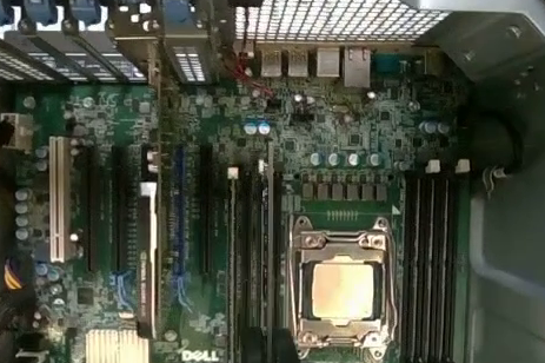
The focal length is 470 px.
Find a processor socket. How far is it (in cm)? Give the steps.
Position in the image: (343, 303)
Edge pixels: (341, 232), (341, 344)
Apparent span = 344 - 232 = 112 px
Actual span: about 8.0 cm
Distance from the camera = focal length * actual span / apparent span = 470 * 8.0 / 112 = 33.6 cm
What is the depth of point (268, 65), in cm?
30.7
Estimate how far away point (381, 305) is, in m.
0.326
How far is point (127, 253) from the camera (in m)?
0.327
